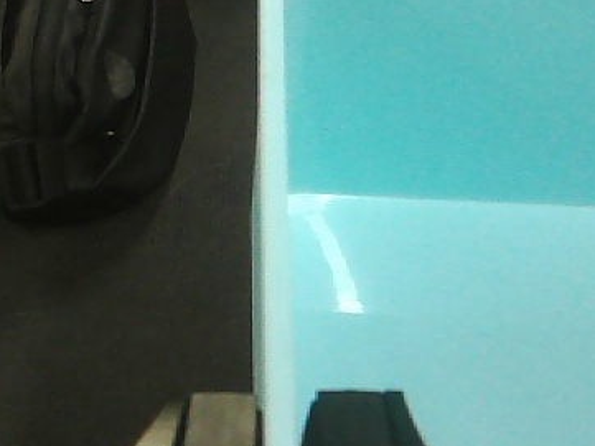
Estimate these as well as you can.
### At what distance from the camera does the bag seen at x=83, y=33 appear?
Approx. 60.0 centimeters

### Could you check which is nearer to the camera, pixel x=549, y=445 or pixel x=172, y=353?
Pixel x=549, y=445

### Report the point-to-point distance between the bin seen at x=552, y=346 and the bag seen at x=83, y=33.
Approx. 46.5 centimeters

### So how far away from us is the bin seen at x=552, y=346 in this picture?
Approx. 23.7 centimeters

